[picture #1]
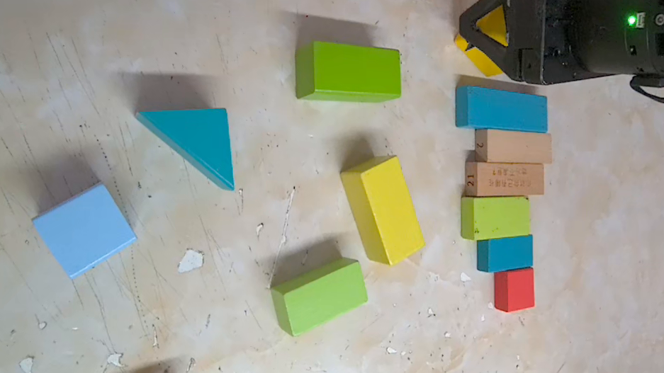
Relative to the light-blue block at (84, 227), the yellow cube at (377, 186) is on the right in the image.
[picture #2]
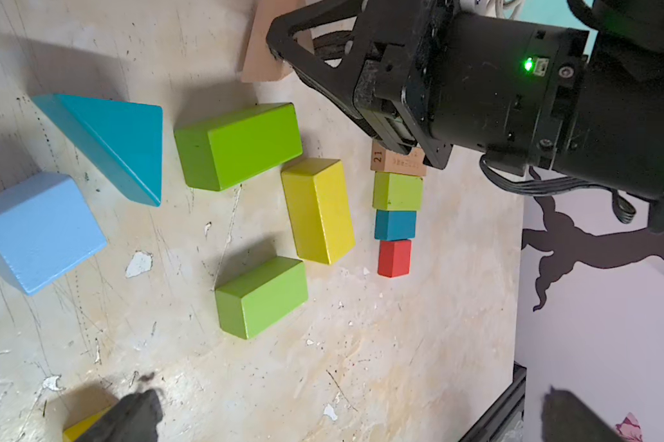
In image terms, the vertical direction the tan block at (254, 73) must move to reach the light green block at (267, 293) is down.
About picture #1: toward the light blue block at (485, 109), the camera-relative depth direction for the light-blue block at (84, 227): farther
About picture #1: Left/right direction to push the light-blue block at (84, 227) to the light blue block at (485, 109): right.
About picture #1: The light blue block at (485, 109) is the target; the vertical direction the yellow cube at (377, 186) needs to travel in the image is up.
